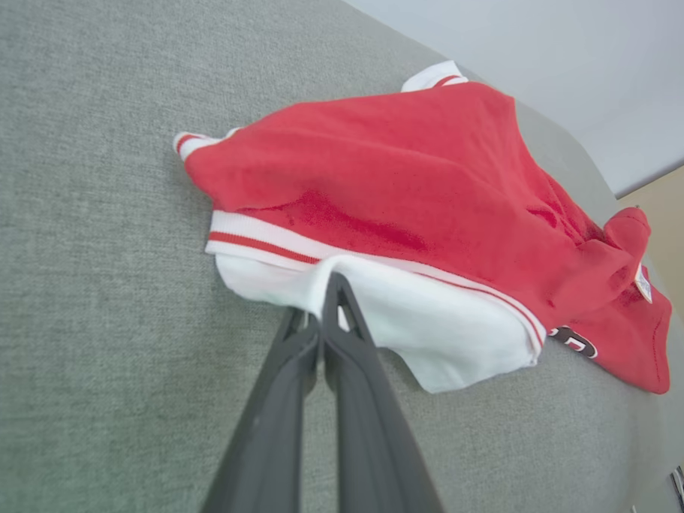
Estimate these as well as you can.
**Question:** Tell me how far into the scene point (92, 81) sits, measured from the camera. (in cm) Return JSON.
**Answer:** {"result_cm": 13.0}

**Question:** please estimate depth for point (332, 179)
(in cm) Return JSON.
**Answer:** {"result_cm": 14.6}

**Question:** Out of point (241, 161) and point (552, 504), which one is the farther away? Return JSON.
**Answer:** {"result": "point (552, 504)"}

**Question:** Need the camera-distance difference: the garment at (420, 176) minus point (250, 356). (in cm) Return JSON.
**Answer:** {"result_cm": 3.2}

**Question:** How far away does point (587, 356) sit from the point where this was shot? (in cm) Return JSON.
**Answer:** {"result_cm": 28.2}

**Question:** From this vantage point, how far off is point (312, 186)? (in cm) Return JSON.
**Answer:** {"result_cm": 14.7}

**Question:** What distance separates point (587, 356) from the garment at (420, 176)? (in cm) Return JSON.
**Answer:** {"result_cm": 21.7}

